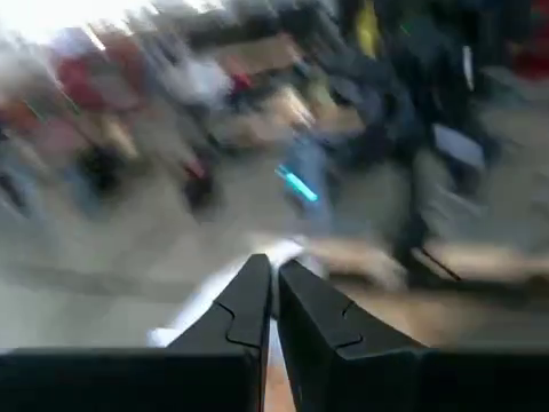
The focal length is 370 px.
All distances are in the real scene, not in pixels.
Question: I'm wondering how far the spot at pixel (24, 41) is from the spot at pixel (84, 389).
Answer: The distance is about 417.5 centimetres.

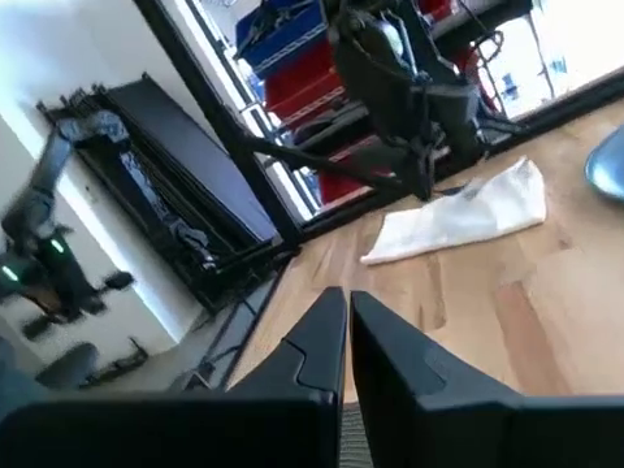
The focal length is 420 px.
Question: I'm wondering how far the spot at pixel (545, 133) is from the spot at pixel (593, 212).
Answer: The distance is about 29.3 centimetres.

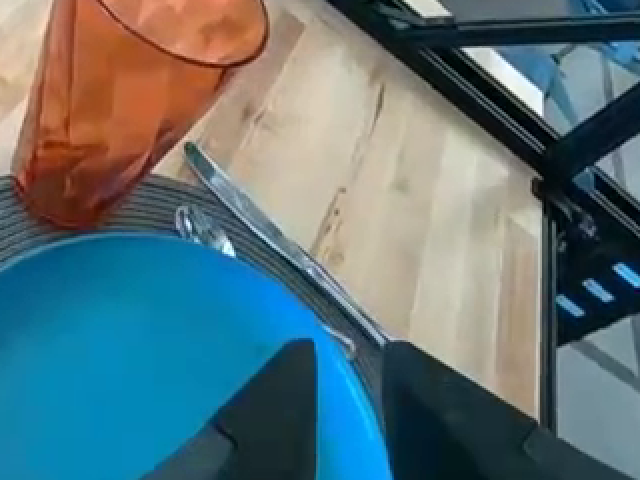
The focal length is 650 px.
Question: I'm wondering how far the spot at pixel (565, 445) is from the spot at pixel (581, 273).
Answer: The distance is about 82.6 centimetres.

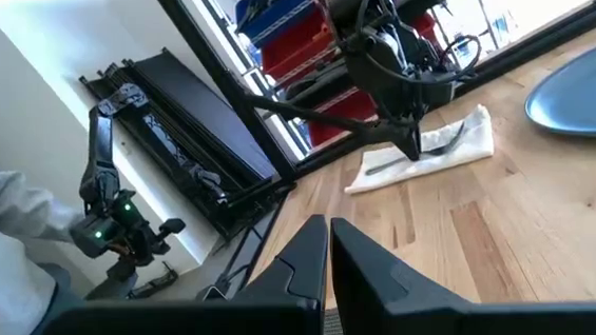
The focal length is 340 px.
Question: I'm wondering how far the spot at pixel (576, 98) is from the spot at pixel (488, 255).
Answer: The distance is about 26.8 centimetres.

